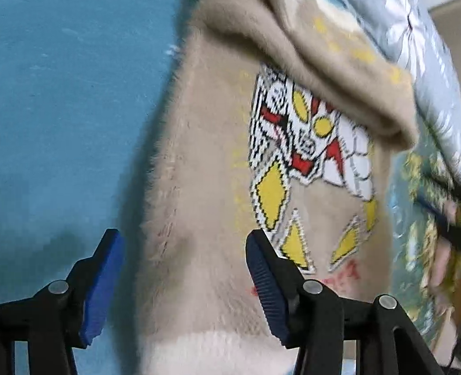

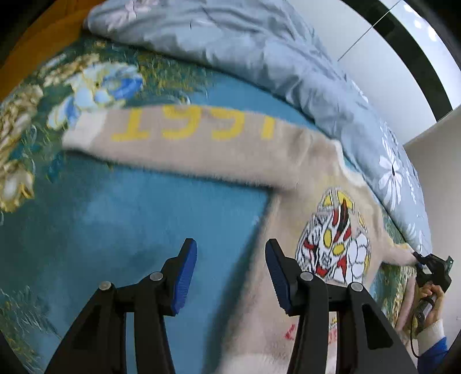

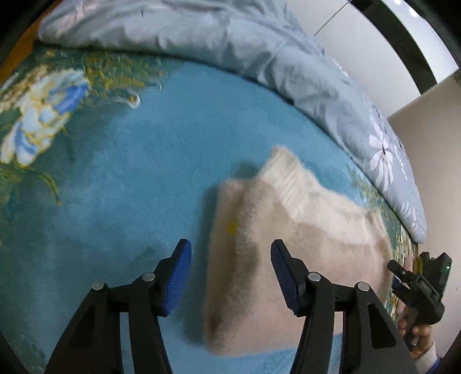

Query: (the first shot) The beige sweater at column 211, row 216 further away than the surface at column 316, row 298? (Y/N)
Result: Y
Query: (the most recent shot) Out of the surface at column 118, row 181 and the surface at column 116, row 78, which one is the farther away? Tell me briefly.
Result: The surface at column 116, row 78, by depth.
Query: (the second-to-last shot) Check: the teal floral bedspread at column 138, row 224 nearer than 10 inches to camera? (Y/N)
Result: Y
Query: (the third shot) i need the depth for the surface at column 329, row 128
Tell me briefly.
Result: 13.1 inches.
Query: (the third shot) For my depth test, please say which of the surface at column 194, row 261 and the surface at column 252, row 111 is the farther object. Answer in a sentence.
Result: The surface at column 252, row 111 is more distant.
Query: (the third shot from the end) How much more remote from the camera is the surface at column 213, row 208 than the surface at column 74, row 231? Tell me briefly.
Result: Around 1.8 inches, I think.
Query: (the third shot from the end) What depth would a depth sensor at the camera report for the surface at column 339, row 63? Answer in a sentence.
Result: It's 10.0 inches away.
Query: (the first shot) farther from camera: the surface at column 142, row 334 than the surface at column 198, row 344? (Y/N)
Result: N
